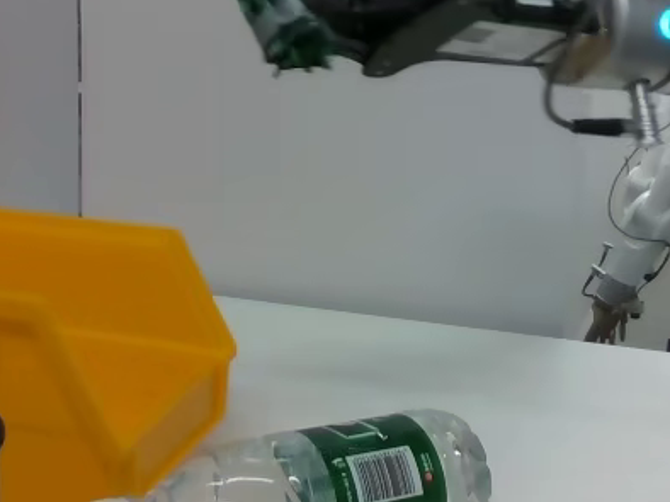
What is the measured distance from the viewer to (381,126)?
802 mm

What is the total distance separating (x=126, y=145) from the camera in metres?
0.839

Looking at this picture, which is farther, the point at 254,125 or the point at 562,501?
the point at 254,125

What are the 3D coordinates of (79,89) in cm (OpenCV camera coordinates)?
(-20.8, -13.2, 83.2)

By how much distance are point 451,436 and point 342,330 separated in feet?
1.008

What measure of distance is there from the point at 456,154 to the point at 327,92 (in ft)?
0.359

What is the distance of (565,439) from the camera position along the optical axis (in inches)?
23.59

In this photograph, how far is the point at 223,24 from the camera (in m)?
0.805

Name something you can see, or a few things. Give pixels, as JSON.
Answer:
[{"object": "crumpled green plastic scrap", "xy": [271, 2]}]

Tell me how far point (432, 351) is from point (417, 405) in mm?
102

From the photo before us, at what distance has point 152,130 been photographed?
0.832 m

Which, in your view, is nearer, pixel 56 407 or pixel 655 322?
pixel 56 407

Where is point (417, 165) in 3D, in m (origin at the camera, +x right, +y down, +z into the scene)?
(0.063, -0.065, 0.804)

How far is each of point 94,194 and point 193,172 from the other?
8.9cm

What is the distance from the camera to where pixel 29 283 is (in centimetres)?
55.0

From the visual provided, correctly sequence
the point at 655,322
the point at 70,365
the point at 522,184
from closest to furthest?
1. the point at 70,365
2. the point at 522,184
3. the point at 655,322

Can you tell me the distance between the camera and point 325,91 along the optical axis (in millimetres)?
803

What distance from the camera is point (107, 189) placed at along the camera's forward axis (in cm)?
85.0
